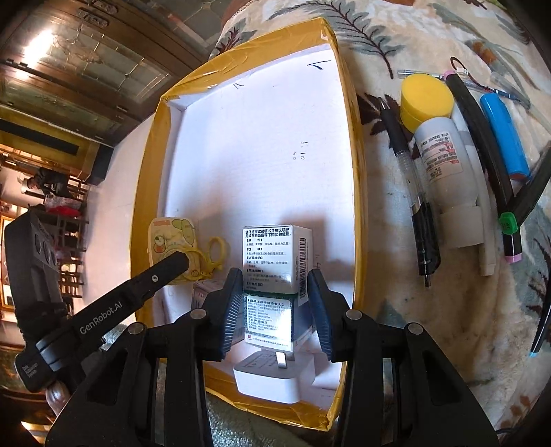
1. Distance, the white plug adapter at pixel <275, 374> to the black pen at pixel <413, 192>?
0.142 m
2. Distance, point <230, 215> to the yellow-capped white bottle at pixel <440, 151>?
0.165 m
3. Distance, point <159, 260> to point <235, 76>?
0.210 m
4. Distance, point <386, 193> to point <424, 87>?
0.082 m
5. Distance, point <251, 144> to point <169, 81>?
1.438 m
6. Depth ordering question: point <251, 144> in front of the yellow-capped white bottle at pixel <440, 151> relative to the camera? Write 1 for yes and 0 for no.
0
